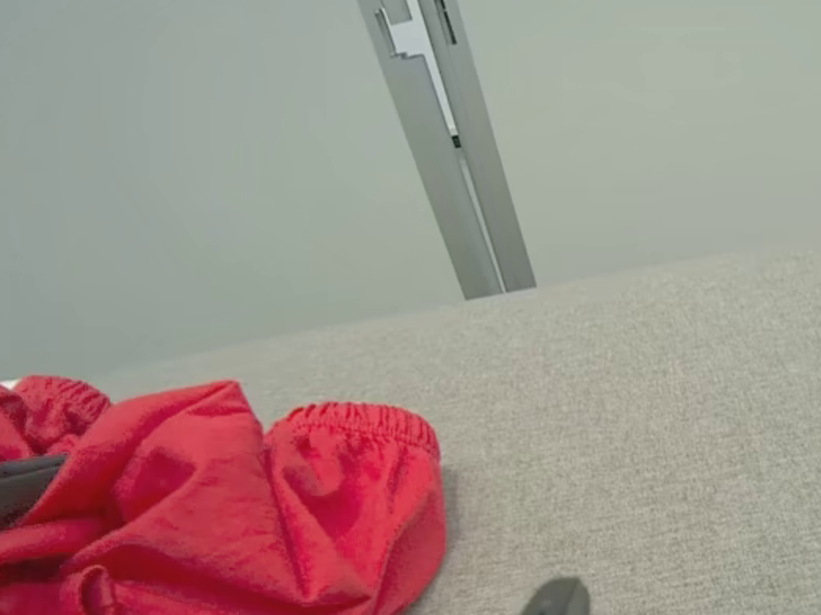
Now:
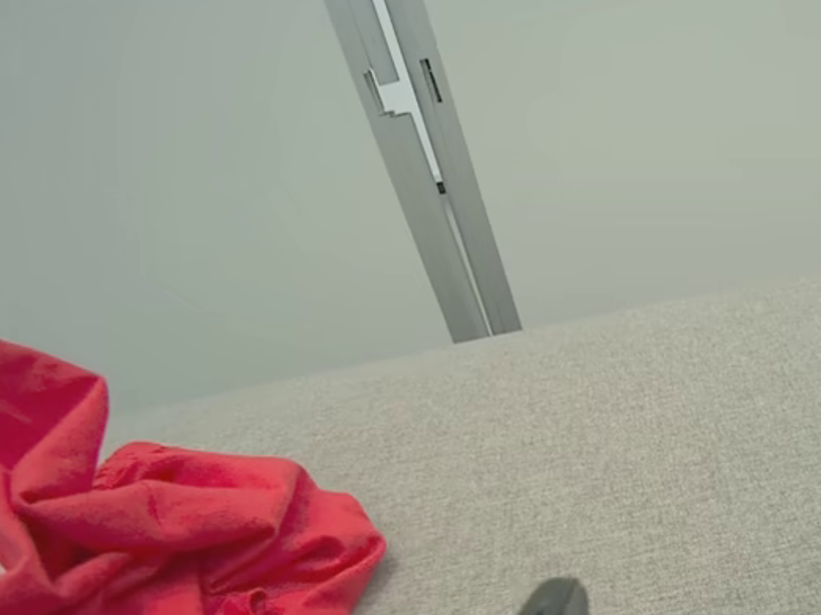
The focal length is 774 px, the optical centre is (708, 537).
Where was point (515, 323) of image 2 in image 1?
[529, 278]
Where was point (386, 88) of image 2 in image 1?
[398, 28]
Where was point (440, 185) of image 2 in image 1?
[455, 139]
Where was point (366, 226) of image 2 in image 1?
[376, 176]
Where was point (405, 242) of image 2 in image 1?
[417, 193]
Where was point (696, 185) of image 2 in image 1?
[721, 139]
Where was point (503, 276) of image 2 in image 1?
[516, 230]
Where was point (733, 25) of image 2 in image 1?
out of view
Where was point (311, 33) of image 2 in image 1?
out of view
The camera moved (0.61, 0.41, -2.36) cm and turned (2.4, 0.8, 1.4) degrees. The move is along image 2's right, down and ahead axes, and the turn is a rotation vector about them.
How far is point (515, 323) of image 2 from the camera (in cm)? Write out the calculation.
Same point in image 1: (529, 278)
Lens distortion: small
With the camera's turn undone = (529, 278) rotated by (-2.4, -0.8, -1.4) degrees = (514, 317)
Shift in y = 317 - 323 = -6 px, too small to triangulate
Depth by eye ≈ 81.7 cm
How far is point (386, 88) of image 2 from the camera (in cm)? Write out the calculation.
Same point in image 1: (398, 28)
Lens distortion: too large to triangulate
Depth by eye ≈ 67.0 cm
